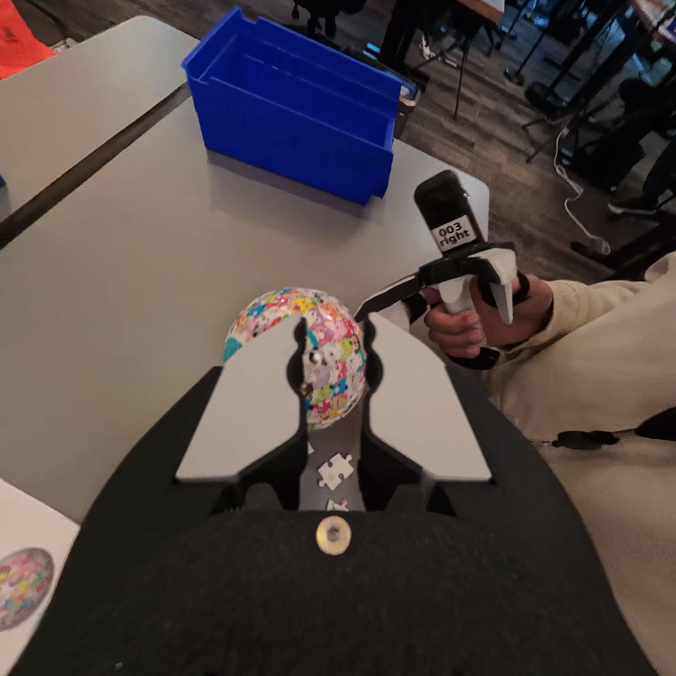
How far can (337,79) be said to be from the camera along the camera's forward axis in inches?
19.17

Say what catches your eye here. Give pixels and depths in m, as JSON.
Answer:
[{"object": "grey table", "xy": [128, 256], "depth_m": 0.331}]

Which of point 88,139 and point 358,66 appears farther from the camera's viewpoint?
point 358,66

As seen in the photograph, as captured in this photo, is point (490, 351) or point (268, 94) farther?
point (268, 94)

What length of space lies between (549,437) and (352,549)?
0.352 meters

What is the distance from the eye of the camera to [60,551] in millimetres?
218

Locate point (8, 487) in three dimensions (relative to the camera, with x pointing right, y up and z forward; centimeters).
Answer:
(-26.1, -11.9, 22.5)

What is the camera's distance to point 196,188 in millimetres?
398

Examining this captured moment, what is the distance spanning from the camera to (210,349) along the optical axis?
31.3cm

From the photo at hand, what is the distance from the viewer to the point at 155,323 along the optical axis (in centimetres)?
30.8

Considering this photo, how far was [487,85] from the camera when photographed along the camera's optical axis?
8.716 feet

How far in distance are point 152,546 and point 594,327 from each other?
0.409 metres

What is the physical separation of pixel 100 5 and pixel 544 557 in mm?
2789

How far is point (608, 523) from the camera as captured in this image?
0.225 meters

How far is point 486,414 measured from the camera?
0.251 feet

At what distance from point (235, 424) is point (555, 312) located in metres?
0.363

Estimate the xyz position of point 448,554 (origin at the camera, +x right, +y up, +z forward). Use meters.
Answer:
(0.018, -0.036, 0.047)

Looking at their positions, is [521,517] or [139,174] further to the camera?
[139,174]
